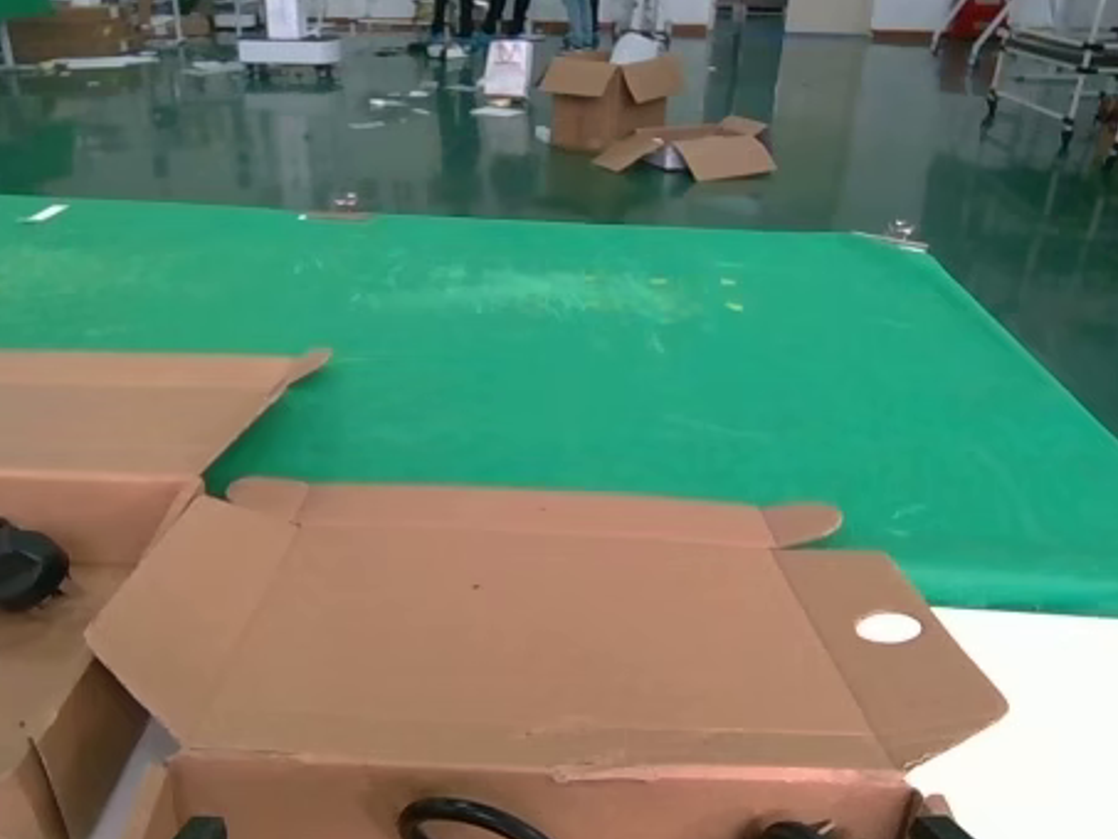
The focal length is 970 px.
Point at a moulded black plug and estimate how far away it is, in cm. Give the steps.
Location: (16, 568)
Endpoints: (7, 610), (21, 530)
Size in the image = √((21 - 7)² + (610 - 530)²) = 81 px
Actual size ≈ 3.6 cm
Depth = focal length · actual size / size in the image = 970 · 3.6 / 81 = 43.1 cm
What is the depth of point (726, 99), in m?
4.773
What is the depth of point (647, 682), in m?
0.357
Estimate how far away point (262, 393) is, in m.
0.601
